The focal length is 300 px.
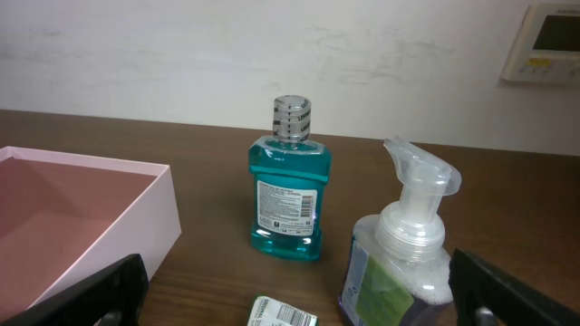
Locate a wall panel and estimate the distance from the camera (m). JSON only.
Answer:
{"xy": [551, 41], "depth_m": 0.490}

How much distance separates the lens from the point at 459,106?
571mm

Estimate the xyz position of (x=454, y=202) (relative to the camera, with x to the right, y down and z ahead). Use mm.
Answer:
(248, 60, 434)

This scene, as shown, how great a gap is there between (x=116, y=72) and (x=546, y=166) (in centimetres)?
86.7

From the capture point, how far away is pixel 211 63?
0.579m

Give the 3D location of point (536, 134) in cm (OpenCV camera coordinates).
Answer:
(49.9, -5.5, 58.2)

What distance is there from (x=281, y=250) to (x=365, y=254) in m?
0.128

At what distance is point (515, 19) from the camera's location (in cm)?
48.9

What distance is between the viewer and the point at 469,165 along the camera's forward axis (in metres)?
0.539

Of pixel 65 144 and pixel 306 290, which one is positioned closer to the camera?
pixel 306 290

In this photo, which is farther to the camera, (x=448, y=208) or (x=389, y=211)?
(x=448, y=208)

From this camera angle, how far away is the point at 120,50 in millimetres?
582

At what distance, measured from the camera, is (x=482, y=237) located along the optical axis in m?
0.369

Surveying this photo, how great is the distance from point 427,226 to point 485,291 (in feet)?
0.364

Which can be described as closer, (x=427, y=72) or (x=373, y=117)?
(x=427, y=72)

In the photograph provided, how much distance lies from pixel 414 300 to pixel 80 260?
218mm

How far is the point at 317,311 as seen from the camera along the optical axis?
0.270 m

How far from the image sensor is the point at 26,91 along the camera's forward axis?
646 millimetres
